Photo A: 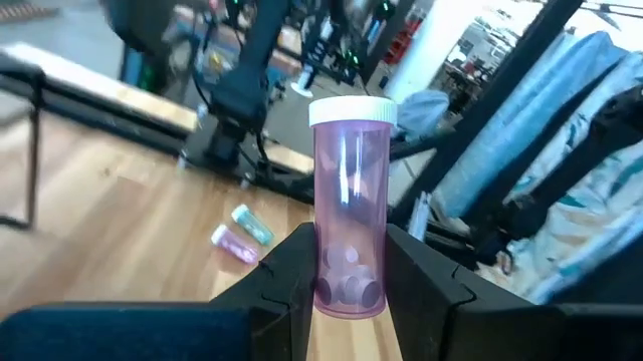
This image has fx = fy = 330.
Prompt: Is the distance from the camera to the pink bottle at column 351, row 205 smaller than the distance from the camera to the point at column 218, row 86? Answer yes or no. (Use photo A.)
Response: yes

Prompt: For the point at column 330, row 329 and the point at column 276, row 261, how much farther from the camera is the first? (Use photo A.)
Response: about 13.0 in

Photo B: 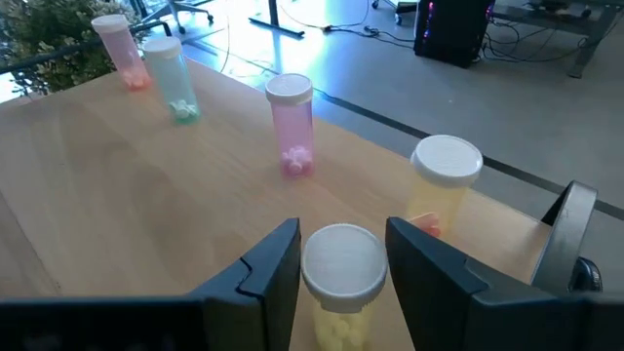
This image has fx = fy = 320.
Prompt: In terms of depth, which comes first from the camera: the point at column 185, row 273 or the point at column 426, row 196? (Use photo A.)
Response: the point at column 185, row 273

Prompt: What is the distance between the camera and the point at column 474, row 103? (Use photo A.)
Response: about 20.3 in

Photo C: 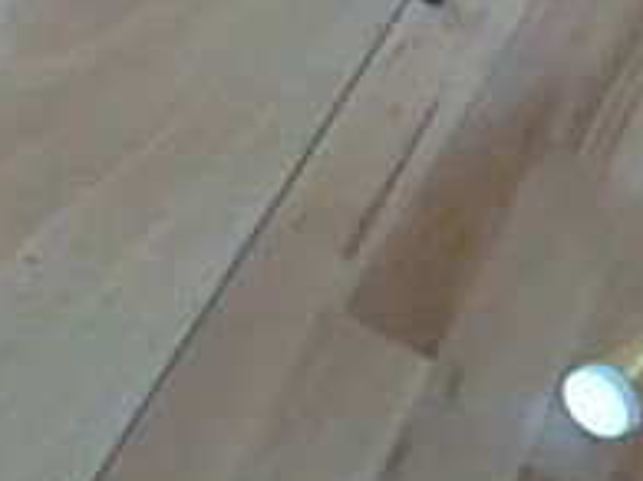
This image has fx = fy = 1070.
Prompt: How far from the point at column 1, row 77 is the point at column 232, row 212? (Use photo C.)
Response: about 2.4 in

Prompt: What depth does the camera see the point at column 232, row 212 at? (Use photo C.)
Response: about 9.5 in

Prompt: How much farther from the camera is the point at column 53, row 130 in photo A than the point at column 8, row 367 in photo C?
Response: 9.6 in

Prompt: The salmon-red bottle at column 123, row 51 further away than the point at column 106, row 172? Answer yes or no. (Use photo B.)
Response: yes

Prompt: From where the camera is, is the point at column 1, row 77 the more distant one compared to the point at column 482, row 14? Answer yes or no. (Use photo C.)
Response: no

